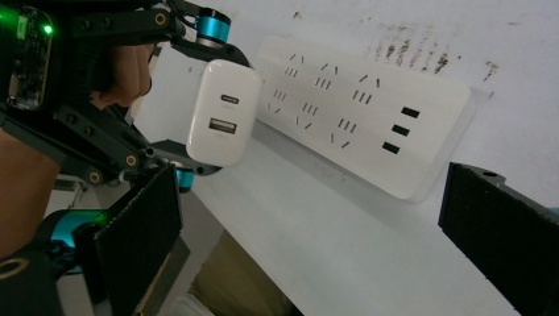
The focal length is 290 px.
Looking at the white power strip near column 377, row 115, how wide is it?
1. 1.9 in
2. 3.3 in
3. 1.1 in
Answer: 2. 3.3 in
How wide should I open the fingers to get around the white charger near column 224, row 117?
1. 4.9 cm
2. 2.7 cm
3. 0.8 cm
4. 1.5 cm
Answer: 2. 2.7 cm
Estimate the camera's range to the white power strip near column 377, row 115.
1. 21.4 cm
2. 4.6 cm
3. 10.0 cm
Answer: 1. 21.4 cm
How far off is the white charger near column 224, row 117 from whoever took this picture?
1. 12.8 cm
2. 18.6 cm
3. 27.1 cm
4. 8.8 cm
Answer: 1. 12.8 cm
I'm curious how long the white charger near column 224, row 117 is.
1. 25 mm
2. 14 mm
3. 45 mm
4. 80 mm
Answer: 3. 45 mm
